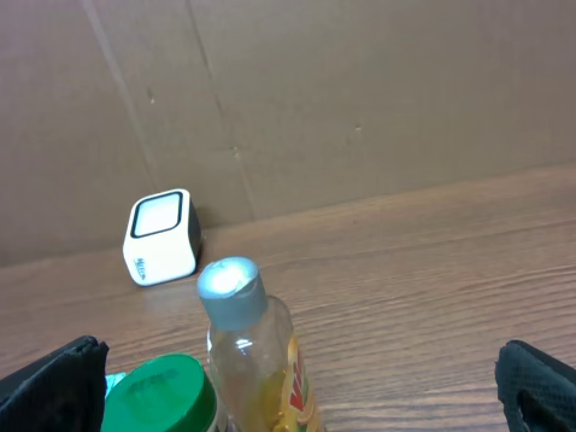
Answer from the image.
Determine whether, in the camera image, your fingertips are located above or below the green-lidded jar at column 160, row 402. Above.
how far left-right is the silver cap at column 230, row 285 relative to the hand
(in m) Left: 0.038m.
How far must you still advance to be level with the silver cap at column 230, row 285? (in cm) Around 8.2cm.
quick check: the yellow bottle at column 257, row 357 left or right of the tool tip Left.
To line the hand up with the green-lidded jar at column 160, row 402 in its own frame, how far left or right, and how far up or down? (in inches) Left: 3.6in / down: 5.0in.
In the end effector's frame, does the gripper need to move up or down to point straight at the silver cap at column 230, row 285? Down.
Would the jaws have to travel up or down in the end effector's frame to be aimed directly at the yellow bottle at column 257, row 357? Down.
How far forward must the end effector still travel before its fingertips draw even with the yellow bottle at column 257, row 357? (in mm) Around 75mm.
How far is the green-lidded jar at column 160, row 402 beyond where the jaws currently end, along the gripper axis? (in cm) Around 9.3cm.
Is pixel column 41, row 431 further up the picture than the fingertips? No.
